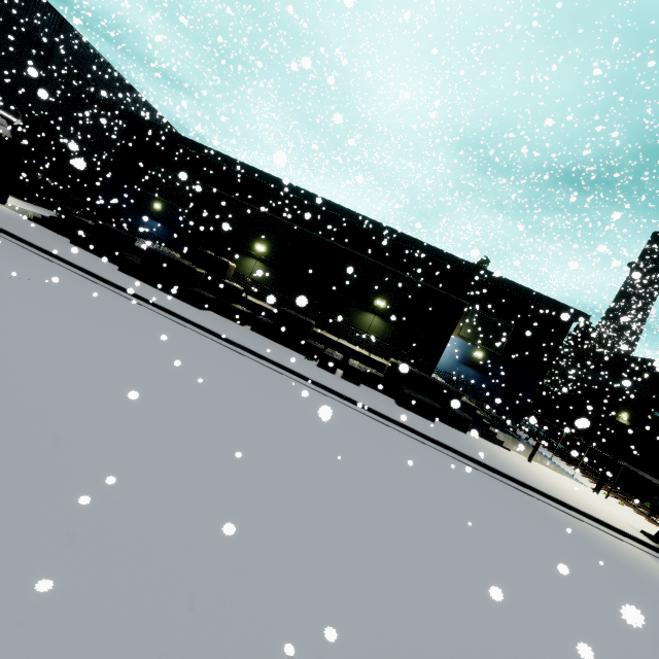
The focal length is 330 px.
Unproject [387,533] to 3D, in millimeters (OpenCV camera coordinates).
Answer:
(1083, 3804, 6133)

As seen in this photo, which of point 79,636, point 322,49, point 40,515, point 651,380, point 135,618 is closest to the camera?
point 79,636

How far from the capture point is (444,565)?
598cm

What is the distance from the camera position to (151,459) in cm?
522

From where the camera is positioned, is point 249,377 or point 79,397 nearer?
point 79,397

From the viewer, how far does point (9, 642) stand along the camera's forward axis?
2572 millimetres

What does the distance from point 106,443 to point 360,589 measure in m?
4.36

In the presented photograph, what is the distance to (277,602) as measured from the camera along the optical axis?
12.7 feet

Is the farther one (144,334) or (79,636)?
(144,334)

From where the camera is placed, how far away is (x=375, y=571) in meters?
5.05

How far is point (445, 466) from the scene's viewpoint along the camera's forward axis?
11.3 metres

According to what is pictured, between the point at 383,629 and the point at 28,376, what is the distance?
273 inches

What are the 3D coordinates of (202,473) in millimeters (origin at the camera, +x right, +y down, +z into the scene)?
(-2111, 2384, 5469)

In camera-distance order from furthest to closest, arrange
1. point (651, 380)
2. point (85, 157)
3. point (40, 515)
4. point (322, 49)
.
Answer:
point (85, 157) → point (651, 380) → point (322, 49) → point (40, 515)

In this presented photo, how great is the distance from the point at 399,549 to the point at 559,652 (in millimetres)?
2737

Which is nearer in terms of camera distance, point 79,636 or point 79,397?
point 79,636

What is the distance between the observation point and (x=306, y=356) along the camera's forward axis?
17438 millimetres

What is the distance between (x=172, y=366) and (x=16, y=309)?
3871 mm

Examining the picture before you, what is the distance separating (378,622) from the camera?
4.23 meters

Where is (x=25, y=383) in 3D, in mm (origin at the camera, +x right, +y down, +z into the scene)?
(-5205, 925, 5637)

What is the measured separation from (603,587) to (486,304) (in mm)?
21604

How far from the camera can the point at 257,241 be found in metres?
20.2

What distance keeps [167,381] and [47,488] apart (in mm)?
4248
